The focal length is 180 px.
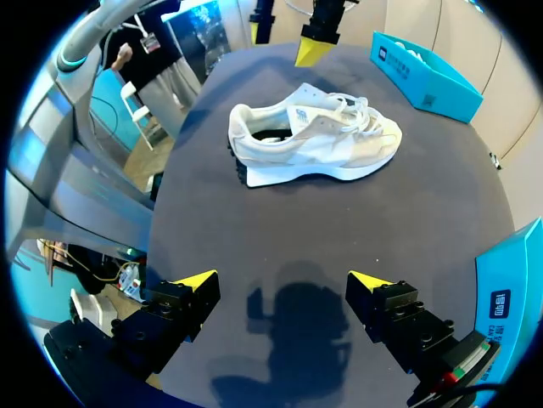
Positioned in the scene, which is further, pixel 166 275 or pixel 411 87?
pixel 411 87

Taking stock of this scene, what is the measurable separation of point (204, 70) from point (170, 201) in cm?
224.7

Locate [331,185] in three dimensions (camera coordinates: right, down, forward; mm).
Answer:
(76, -37, 275)

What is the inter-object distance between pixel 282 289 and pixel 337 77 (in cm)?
54.9

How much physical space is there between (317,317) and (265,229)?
0.147 m

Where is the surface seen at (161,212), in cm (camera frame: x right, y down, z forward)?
(-24.1, 0.6, 29.5)

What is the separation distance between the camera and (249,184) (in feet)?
0.928

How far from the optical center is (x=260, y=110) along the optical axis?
23.7 cm

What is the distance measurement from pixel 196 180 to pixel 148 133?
2213 millimetres

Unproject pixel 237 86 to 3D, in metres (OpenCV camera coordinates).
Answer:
(-0.136, -0.368, 0.432)

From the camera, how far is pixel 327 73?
41.7 centimetres

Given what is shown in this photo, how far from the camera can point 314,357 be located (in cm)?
18.2

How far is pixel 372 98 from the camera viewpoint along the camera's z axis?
356 mm

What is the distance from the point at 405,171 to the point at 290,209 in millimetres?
226

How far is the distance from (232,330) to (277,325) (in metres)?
0.067

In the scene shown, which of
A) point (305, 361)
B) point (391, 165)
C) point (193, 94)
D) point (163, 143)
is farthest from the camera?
point (163, 143)

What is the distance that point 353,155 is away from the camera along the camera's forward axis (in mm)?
235

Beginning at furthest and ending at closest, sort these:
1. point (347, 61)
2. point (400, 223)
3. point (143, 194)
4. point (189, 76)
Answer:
point (189, 76), point (143, 194), point (347, 61), point (400, 223)

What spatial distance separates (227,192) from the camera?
0.291 m

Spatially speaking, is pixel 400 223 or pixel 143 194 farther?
pixel 143 194

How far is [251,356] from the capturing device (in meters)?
0.190

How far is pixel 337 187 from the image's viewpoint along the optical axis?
0.893 feet

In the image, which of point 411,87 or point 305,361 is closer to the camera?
point 305,361
